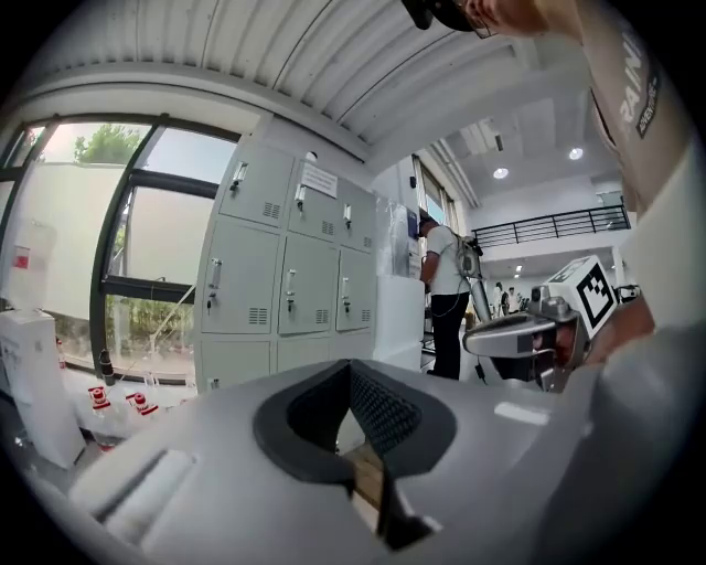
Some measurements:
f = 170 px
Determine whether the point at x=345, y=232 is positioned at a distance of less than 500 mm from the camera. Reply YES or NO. NO.
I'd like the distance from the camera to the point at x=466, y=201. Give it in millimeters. 6355 mm.
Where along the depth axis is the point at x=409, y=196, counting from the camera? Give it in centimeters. 253.9 cm.
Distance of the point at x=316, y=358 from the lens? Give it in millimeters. 743 mm.
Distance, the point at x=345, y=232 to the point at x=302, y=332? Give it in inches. 22.8 in.
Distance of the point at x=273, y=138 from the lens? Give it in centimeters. 110.1 cm.
